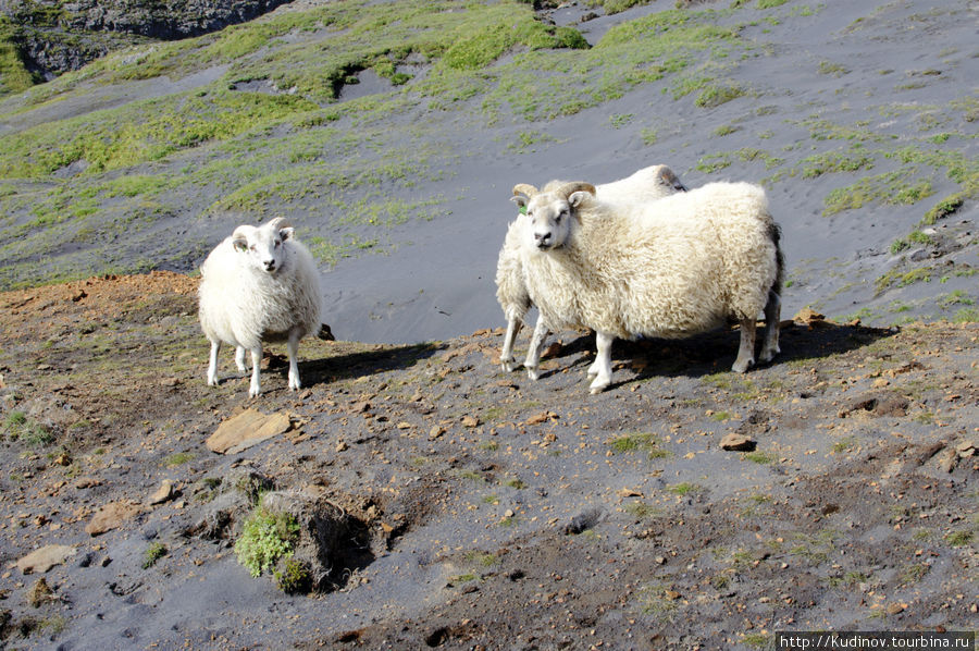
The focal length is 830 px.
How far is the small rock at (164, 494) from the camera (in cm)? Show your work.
Edges: (172, 480), (150, 505)
True size ≈ 33.6 cm
Apparent size = √((172 − 150)² + (505 − 480)²) = 33 px
Distance from the camera = focal length × true size / apparent size = 830 × 33.6 / 33 = 845.1 cm
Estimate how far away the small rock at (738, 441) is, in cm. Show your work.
Edges: (720, 442), (756, 444)
True size ≈ 33.6 cm
Apparent size = √((756 − 720)² + (444 − 442)²) = 36 px
Distance from the camera = focal length × true size / apparent size = 830 × 33.6 / 36 = 774.7 cm
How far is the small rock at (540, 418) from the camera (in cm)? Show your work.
Edges: (524, 423), (557, 414)
True size ≈ 38.1 cm
Apparent size = √((557 − 524)² + (423 − 414)²) = 34 px
Distance from the camera = focal length × true size / apparent size = 830 × 38.1 / 34 = 930.1 cm
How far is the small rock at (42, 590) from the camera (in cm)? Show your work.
Edges: (40, 577), (40, 606)
True size ≈ 24.1 cm
Apparent size = 606 − 577 = 29 px
Distance from the camera = focal length × true size / apparent size = 830 × 24.1 / 29 = 689.8 cm
